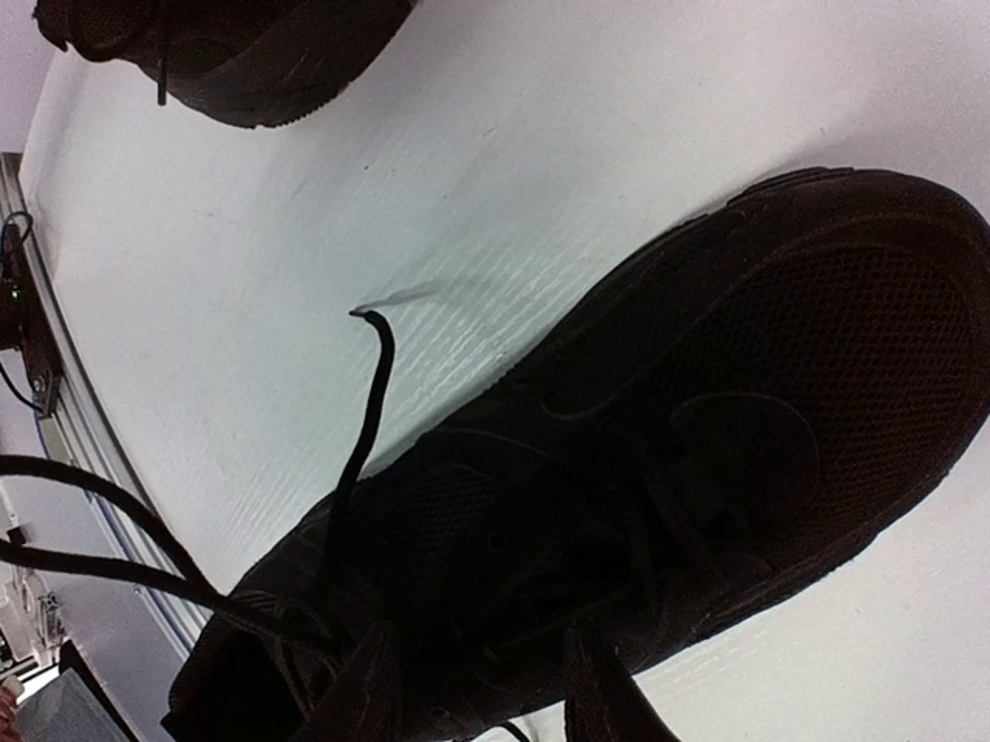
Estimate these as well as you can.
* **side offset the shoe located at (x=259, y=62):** left by 8.0 centimetres
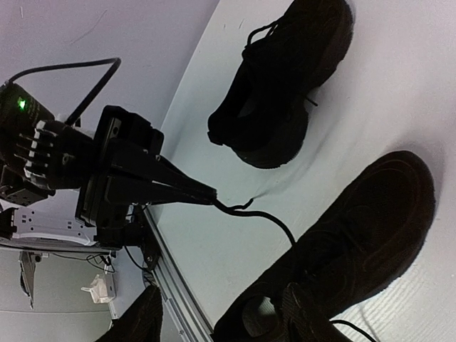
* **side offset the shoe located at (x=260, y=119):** right by 4.0 centimetres
